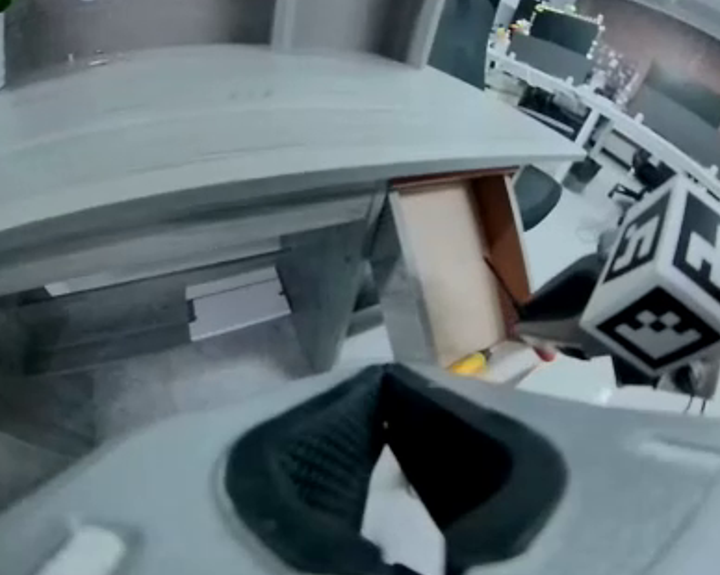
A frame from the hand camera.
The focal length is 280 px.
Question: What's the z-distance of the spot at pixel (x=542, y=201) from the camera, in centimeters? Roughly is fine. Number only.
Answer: 73

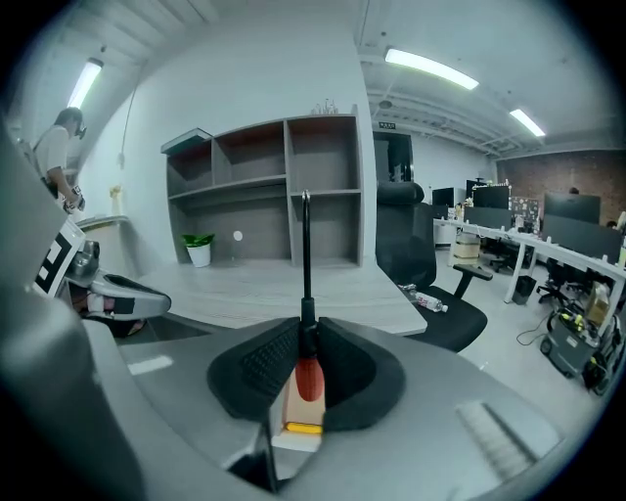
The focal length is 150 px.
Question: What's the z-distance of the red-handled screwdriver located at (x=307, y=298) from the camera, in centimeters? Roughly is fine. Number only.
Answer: 11

